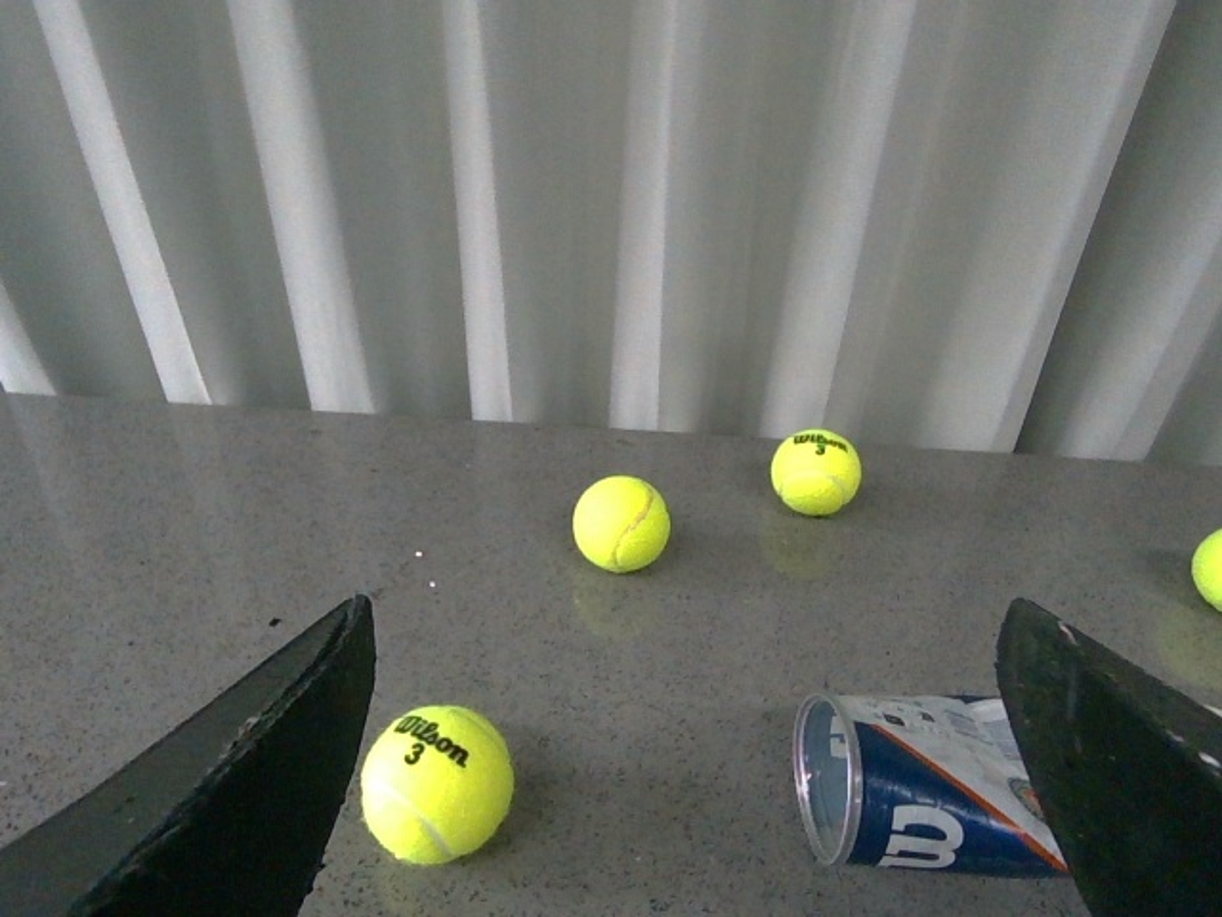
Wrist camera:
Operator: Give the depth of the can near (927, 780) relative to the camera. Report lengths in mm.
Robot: 308 millimetres
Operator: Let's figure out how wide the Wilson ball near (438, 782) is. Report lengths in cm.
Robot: 6.7 centimetres
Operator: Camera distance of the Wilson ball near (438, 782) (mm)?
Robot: 318 millimetres
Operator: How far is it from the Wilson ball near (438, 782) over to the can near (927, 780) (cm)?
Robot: 20.1 centimetres
